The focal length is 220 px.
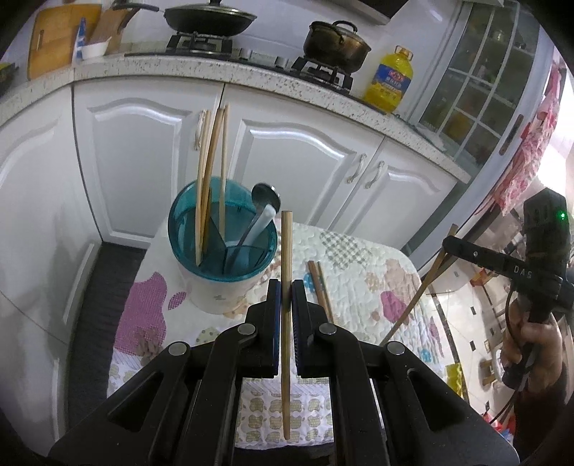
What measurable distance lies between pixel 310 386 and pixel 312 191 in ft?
1.769

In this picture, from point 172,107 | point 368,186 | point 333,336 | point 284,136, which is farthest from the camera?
point 368,186

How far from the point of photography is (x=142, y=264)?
11.60 inches

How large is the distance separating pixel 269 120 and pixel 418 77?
100.9cm

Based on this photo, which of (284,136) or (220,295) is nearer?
(220,295)

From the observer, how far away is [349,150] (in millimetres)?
566

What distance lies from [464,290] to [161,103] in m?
2.357

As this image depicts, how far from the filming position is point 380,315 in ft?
1.212

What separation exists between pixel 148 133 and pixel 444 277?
1.995 m

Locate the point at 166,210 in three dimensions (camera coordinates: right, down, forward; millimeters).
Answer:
(-386, -77, 652)

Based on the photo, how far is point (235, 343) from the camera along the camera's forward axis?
7.0 centimetres

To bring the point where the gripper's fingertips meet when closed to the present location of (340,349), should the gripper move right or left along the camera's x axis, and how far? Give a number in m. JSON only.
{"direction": "right", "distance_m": 0.020}

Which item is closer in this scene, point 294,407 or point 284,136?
point 294,407

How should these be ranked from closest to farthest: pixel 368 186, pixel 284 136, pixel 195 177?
pixel 284 136
pixel 195 177
pixel 368 186

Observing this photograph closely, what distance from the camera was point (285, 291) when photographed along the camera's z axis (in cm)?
11.5

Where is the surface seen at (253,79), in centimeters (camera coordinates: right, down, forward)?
(-6.4, -32.9, 38.2)

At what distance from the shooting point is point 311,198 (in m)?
0.684

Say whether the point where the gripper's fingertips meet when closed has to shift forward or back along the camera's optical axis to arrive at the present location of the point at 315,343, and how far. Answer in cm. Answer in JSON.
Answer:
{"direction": "back", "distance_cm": 5.5}

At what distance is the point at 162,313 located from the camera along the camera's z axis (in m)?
0.253

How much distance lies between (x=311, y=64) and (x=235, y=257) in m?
0.756

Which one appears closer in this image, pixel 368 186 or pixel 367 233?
pixel 368 186

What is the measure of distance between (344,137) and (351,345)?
0.571m

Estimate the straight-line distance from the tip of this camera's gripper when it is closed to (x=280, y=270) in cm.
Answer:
24.0

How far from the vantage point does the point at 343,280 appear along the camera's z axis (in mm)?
402

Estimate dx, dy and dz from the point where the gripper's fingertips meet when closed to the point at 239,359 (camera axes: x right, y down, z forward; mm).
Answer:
(-15, 8, -64)

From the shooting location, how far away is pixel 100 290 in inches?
23.96

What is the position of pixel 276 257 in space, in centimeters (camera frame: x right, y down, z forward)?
(-1.3, 4.1, 38.9)
